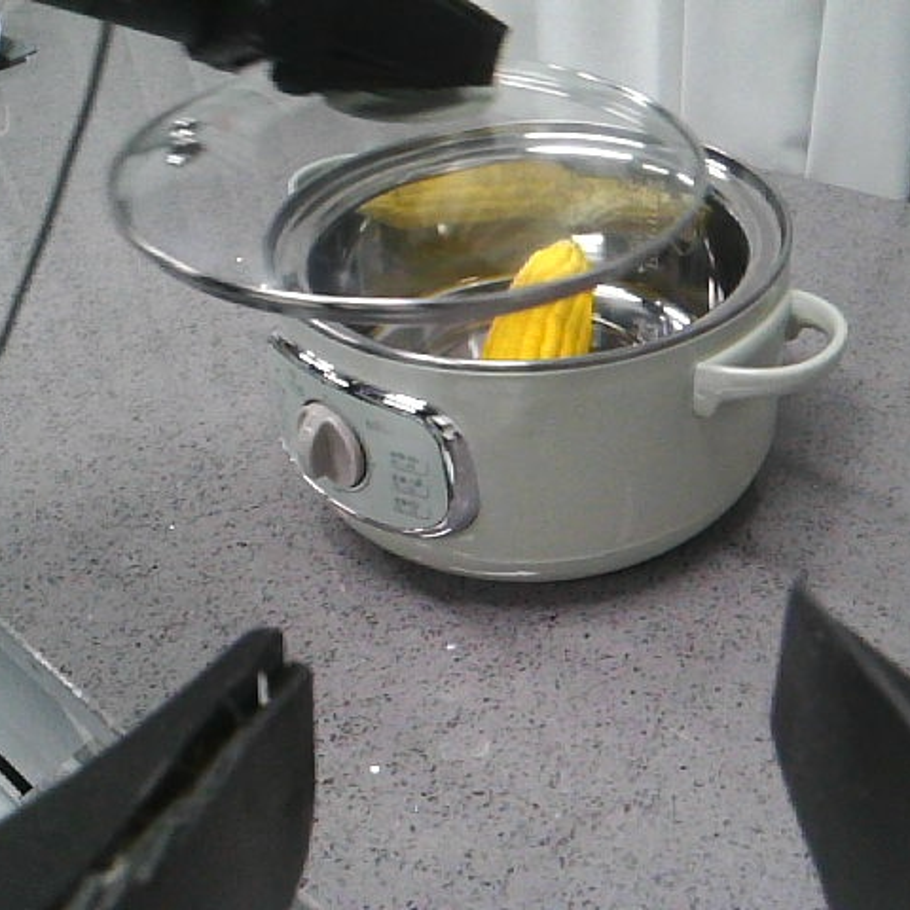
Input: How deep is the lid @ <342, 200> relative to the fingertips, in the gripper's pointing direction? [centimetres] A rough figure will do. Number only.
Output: 38
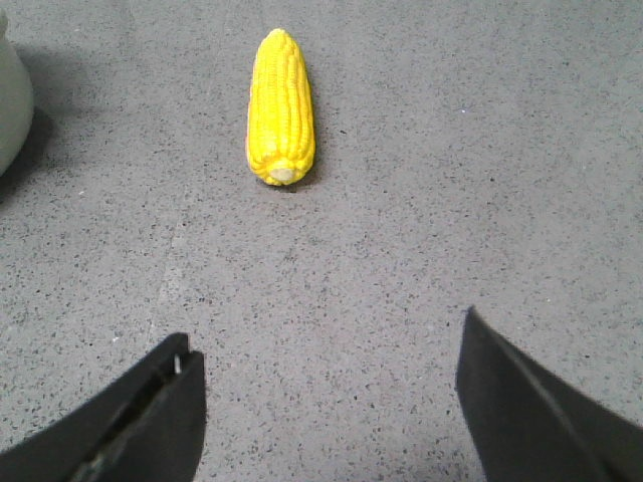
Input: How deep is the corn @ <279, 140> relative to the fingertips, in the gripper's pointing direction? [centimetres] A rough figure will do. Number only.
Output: 26
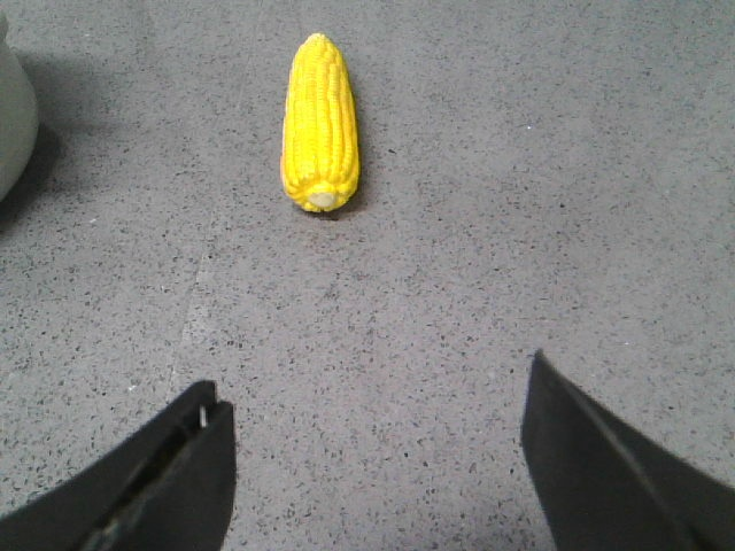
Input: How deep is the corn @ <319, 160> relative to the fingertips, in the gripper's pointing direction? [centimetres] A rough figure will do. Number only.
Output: 26
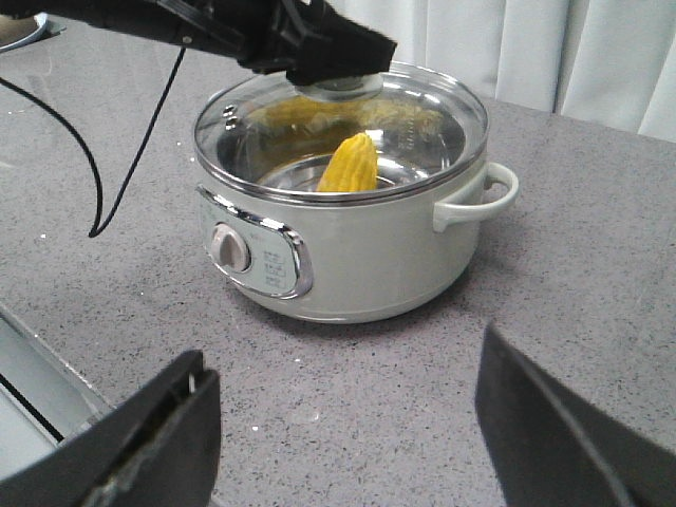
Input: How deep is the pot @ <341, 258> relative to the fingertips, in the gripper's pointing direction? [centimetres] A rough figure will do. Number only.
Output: 24
